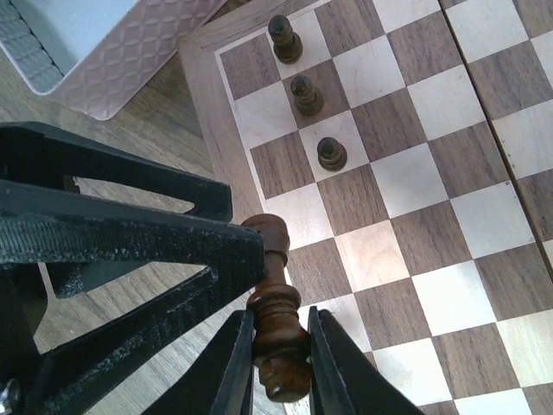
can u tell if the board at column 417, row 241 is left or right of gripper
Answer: right
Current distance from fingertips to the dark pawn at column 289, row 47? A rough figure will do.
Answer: 14 cm
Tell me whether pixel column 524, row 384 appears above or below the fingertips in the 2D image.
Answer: below
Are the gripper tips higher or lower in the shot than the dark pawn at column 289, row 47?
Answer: lower
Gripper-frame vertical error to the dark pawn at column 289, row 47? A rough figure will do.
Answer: 7 cm up
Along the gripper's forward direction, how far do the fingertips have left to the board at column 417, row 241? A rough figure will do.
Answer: 7 cm
